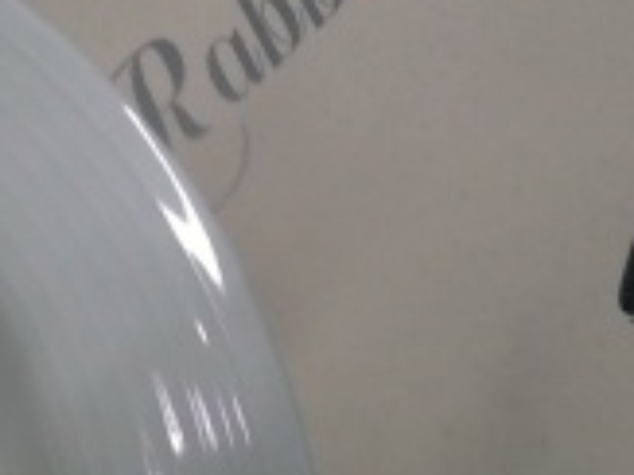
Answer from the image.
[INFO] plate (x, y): (68, 395)
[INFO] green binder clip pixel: no green binder clip in this image
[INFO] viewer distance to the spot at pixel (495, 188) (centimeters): 17.2
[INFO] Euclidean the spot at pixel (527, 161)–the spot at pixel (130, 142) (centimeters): 8.9
